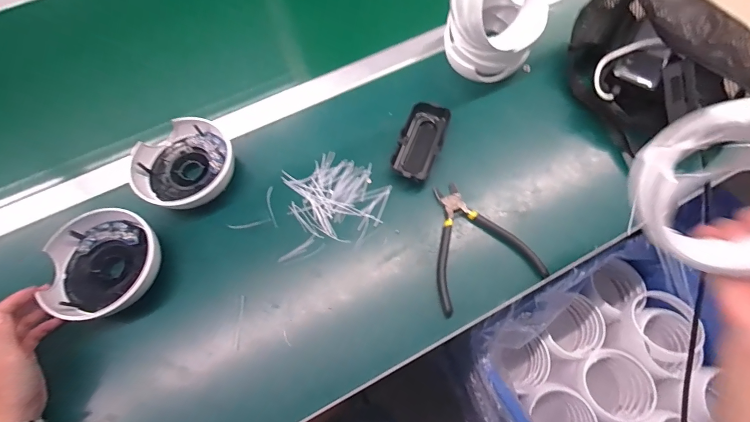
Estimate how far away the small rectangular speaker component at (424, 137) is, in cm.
44.2
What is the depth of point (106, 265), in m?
0.361
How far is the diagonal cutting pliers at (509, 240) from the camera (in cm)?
40.0
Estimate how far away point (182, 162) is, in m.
0.410
